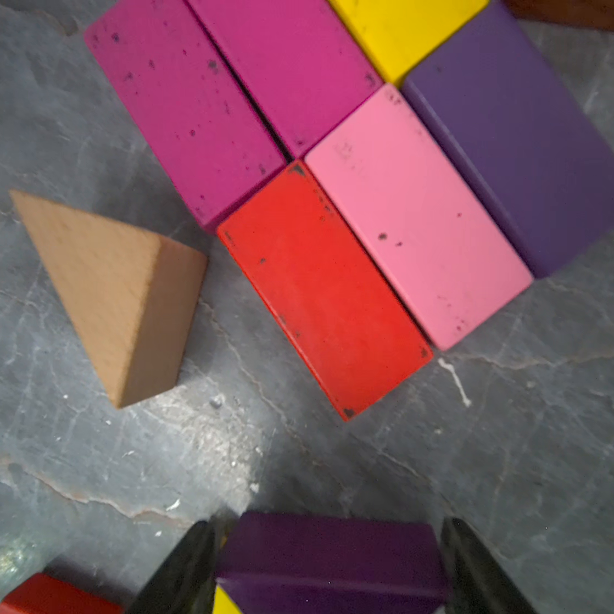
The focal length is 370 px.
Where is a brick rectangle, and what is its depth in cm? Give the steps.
Location: (416, 217)
Edge pixels: (344, 119), (489, 317)
Span in the image = sqrt((489 - 344)^2 + (317 - 119)^2) = 245 px
True span: about 6.0 cm
Distance from the camera = focal length * true span / span in the image = 370 * 6.0 / 245 = 9.1 cm
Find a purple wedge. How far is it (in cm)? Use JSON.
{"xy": [325, 565], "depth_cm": 9.1}
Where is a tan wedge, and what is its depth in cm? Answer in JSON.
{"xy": [114, 291], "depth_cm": 8.7}
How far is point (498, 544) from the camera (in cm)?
11.0
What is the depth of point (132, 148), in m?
0.116
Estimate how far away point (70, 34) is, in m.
0.116
